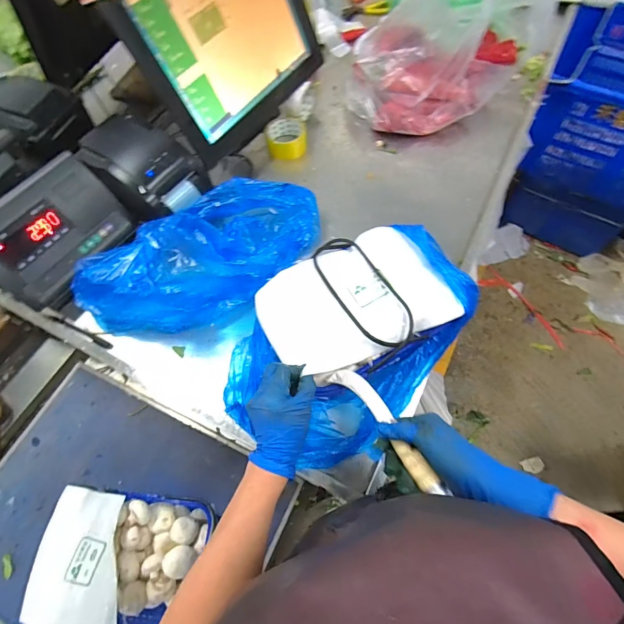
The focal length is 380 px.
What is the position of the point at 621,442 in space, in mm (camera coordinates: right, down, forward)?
(1063, 447, 1292)

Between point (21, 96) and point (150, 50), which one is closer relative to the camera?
point (150, 50)

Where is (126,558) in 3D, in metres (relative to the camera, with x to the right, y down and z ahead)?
(-0.301, 0.398, 0.609)

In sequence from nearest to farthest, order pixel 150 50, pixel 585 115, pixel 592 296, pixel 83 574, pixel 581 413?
pixel 83 574
pixel 150 50
pixel 585 115
pixel 581 413
pixel 592 296

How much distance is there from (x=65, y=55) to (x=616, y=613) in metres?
1.18

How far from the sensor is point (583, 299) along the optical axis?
1546 millimetres

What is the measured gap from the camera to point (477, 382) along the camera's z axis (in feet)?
4.68

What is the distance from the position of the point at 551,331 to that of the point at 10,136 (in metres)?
1.76

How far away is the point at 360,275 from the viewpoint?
51.5cm

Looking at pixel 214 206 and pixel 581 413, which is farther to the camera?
pixel 581 413

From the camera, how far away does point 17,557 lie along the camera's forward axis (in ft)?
2.36

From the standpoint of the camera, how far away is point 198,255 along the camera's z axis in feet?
1.92

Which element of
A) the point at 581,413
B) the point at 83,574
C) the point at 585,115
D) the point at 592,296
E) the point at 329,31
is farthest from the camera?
the point at 592,296

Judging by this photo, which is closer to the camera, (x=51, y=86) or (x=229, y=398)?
(x=229, y=398)

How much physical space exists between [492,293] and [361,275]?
48.67 inches

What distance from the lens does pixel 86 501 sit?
1.975 feet

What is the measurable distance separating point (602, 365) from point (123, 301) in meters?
1.61

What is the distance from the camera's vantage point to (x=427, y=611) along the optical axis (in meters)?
0.20

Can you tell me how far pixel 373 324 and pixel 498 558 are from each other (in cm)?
30.2

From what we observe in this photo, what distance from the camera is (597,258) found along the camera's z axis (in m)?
1.63

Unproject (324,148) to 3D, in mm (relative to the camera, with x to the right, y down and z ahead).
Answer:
(28, -375, 865)

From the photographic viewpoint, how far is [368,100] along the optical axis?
864 millimetres
